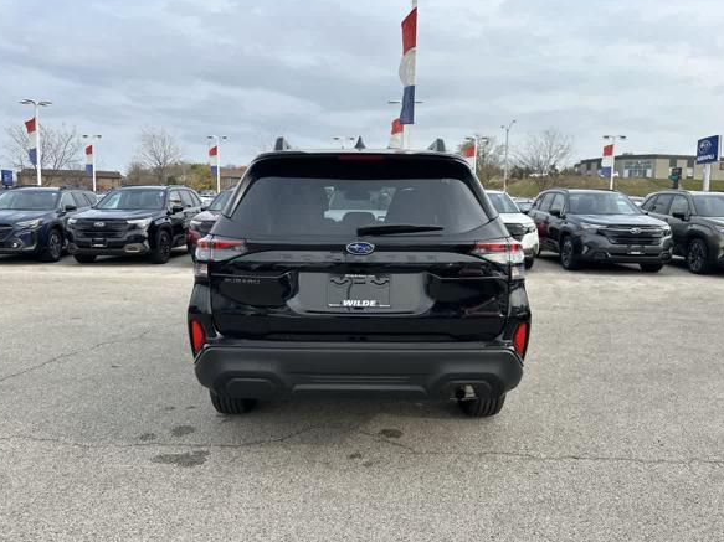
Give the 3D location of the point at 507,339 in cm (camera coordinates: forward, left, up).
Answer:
(318, -80, -38)

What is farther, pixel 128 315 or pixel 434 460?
pixel 128 315

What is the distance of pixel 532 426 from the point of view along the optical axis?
157 inches

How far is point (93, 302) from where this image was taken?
8.37m

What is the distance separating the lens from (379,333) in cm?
306

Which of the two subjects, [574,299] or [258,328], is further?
[574,299]

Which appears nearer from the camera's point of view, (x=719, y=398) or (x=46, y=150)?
(x=719, y=398)

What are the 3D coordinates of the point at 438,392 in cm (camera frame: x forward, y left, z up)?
(310, -41, -65)

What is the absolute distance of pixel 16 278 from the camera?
10786 millimetres

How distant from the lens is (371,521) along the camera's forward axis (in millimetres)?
2826

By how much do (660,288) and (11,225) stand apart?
13202 mm

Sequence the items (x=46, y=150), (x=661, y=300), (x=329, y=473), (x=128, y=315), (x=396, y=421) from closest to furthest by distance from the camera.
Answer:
(x=329, y=473) → (x=396, y=421) → (x=128, y=315) → (x=661, y=300) → (x=46, y=150)

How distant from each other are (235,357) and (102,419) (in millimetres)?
1579

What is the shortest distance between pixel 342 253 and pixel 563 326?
192 inches

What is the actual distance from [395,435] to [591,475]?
1.21 meters

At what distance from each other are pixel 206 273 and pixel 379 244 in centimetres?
96

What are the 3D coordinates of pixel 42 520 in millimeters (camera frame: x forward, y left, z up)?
(2797, 1548, -1210)

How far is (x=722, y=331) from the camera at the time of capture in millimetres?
6941

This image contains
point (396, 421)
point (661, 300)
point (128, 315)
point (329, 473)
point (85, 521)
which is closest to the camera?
point (85, 521)

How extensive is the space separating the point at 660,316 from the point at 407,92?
8.30 meters

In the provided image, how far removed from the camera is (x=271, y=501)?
300 cm

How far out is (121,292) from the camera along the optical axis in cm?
927

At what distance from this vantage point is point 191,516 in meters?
2.85
